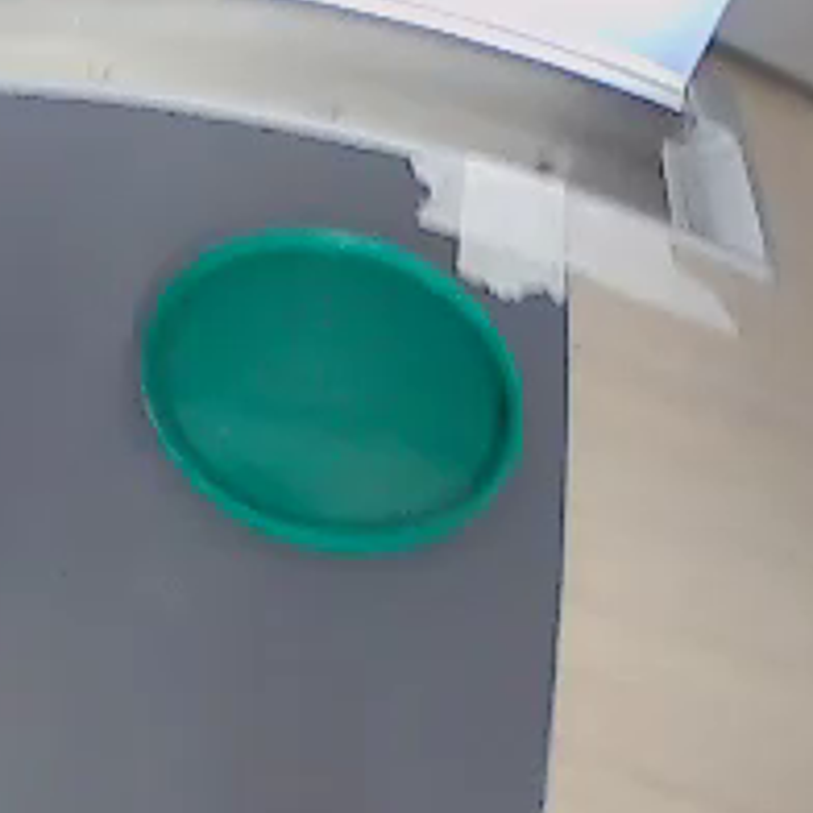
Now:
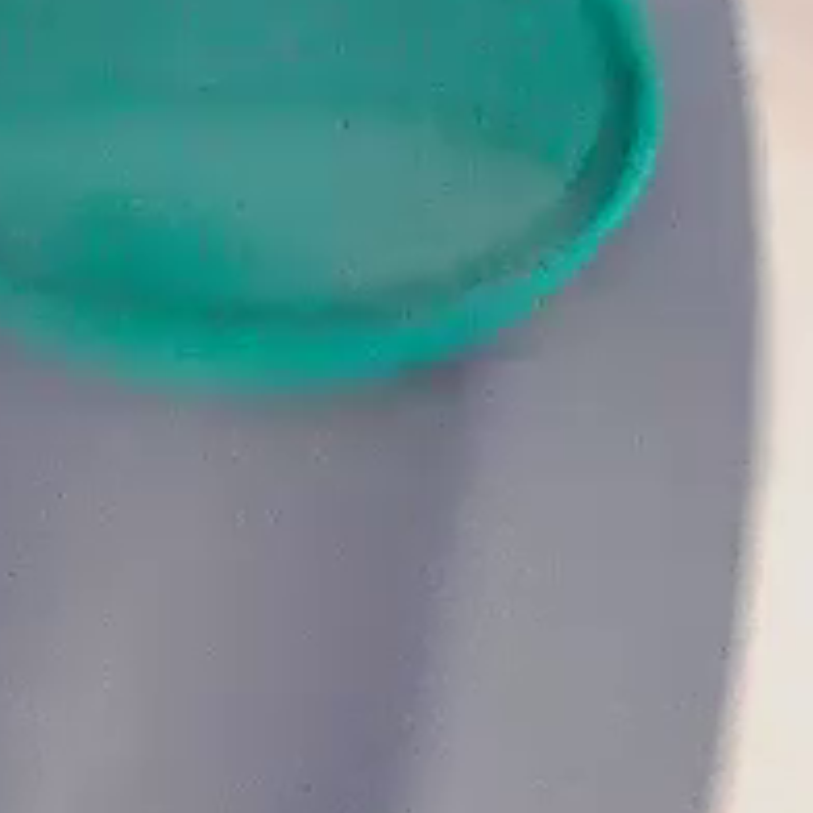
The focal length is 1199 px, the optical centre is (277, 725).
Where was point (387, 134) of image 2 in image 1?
[388, 441]
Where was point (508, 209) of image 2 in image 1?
[440, 482]
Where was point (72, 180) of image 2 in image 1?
[245, 445]
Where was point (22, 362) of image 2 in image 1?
[222, 531]
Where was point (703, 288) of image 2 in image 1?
[527, 521]
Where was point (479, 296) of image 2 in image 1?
[427, 521]
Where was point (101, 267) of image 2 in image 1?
[261, 491]
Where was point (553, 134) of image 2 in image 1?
[463, 444]
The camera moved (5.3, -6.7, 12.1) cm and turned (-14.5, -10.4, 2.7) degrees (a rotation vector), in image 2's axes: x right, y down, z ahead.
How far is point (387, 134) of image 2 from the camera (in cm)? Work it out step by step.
In image 1: (388, 441)
Lens distortion: too large to triangulate
Depth by eye ≈ 10.6 cm
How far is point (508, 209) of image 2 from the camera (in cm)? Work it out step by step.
In image 1: (440, 482)
Lens distortion: too large to triangulate
Depth by eye ≈ 10.6 cm
